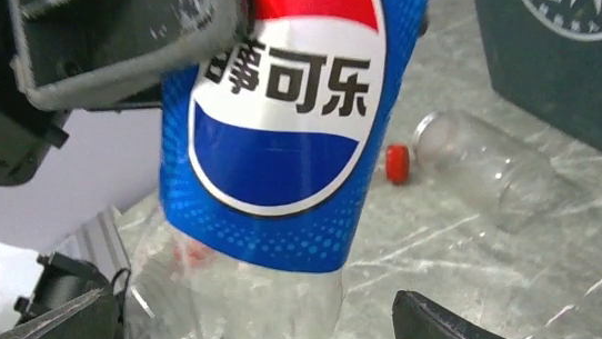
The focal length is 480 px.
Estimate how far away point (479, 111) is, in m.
0.557
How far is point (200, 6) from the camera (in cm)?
8.7
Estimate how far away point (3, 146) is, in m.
0.245
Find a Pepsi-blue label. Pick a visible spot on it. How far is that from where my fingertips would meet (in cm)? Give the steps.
Where the fingertips would meet: pixel (254, 302), depth ≈ 14.9 cm
Pepsi-blue label: pixel (276, 112), depth ≈ 8.6 cm
Ahead = object depth − fingertip depth = 8.6 − 14.9 = -6.3 cm
Right of the fingertips ≈ 0.6 cm
Down from the fingertips ≈ -4.2 cm
Distance = √(ahead² + right² + down²) = √((-6.3)² + 0.6² + (-4.2)²) = 7.6 cm
